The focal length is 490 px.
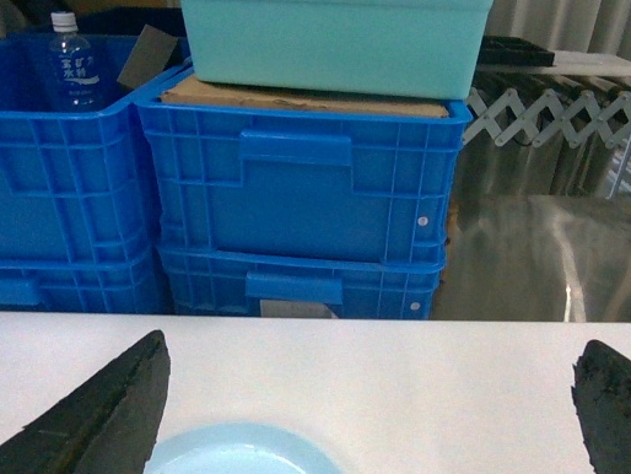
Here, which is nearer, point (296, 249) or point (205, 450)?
point (205, 450)

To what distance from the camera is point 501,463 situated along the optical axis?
0.376 meters

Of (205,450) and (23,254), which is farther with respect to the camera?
(23,254)

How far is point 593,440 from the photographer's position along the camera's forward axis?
0.303 ft

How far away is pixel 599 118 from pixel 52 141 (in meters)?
1.373

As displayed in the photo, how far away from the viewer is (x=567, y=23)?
179.9 centimetres

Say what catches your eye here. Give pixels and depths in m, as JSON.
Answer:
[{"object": "folding lattice", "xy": [540, 117], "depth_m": 1.355}]

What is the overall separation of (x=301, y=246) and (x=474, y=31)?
27.2 centimetres

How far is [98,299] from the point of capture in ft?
1.727

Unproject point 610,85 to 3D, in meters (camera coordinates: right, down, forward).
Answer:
(0.833, -0.429, 1.371)

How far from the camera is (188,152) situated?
1.574 ft

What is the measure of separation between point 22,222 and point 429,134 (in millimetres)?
398

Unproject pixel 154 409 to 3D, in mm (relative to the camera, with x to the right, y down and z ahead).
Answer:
(-30, 32, 93)

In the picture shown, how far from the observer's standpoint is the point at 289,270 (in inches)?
20.92

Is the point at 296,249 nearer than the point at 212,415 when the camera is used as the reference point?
No

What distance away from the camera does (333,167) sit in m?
0.475

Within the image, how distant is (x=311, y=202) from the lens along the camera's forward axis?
496 millimetres

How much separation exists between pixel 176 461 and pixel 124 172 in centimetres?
26.7
